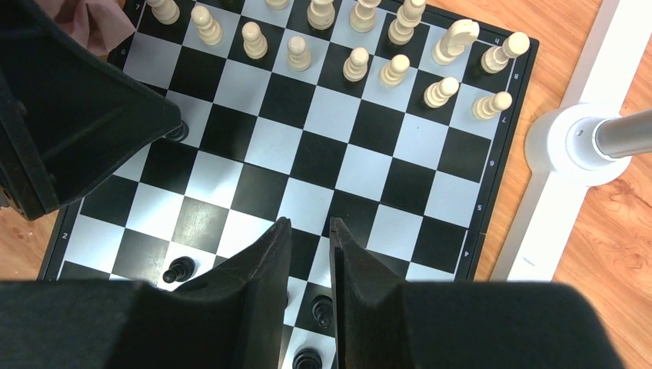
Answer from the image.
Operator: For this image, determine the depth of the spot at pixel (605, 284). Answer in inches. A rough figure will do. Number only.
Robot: 10
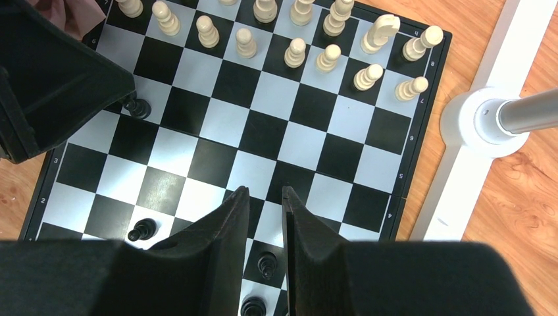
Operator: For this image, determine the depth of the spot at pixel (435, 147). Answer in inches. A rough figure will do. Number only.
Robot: 10
